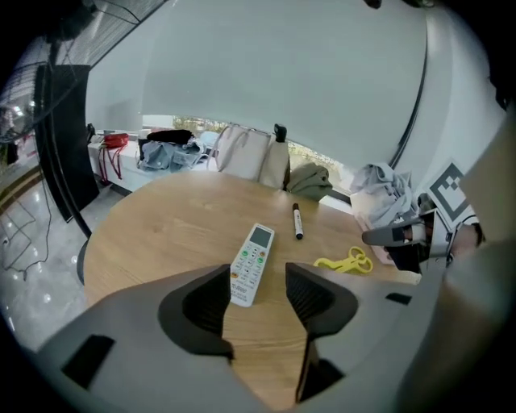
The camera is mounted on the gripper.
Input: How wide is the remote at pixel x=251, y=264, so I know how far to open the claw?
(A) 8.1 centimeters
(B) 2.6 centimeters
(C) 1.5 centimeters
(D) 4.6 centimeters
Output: D
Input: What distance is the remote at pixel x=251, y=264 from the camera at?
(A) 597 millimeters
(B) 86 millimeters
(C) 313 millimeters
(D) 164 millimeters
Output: D
